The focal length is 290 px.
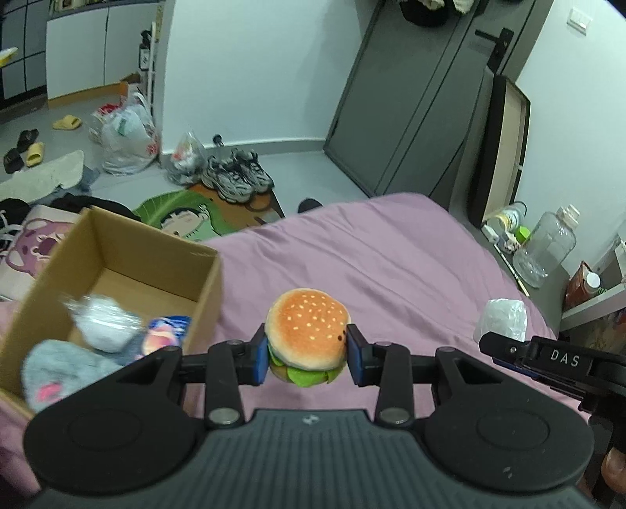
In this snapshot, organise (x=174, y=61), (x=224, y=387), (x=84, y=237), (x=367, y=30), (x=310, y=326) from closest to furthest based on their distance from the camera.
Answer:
(x=224, y=387), (x=310, y=326), (x=84, y=237), (x=174, y=61), (x=367, y=30)

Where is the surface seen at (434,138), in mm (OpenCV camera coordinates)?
(501, -498, 1029)

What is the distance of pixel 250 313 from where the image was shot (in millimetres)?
319

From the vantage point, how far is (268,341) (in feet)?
0.413

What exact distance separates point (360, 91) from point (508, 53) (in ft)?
2.518

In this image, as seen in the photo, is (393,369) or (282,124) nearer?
(393,369)

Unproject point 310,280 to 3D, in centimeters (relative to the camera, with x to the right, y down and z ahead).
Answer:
(0.0, 2.3, 36.6)

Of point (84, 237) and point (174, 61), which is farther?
point (174, 61)

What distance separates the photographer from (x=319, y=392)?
0.914 feet

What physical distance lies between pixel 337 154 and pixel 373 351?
1541mm

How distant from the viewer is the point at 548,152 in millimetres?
671

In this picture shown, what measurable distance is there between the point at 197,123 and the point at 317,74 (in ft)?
1.968

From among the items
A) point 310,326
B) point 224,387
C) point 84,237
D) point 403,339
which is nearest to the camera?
point 224,387

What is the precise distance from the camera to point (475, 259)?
48.7 cm

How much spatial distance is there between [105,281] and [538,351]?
393mm

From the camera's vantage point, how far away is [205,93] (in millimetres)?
982

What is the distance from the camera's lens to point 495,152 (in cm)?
56.2

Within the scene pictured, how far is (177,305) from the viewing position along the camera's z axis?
11.43 inches

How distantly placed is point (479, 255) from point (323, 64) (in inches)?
45.06

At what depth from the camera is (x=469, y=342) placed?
0.355 metres

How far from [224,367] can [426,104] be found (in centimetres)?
124.6

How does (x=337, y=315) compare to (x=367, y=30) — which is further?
(x=367, y=30)

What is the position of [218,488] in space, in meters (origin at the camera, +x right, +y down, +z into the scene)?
(-0.016, 0.040, 0.038)
